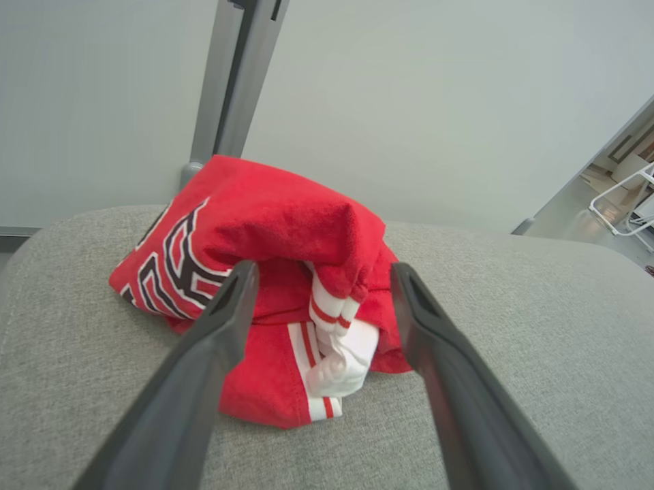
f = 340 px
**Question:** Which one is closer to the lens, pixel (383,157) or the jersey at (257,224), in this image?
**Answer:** The jersey at (257,224)

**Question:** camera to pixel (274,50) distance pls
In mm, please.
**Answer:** Approximately 453 mm

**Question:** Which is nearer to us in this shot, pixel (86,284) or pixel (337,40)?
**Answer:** Pixel (86,284)

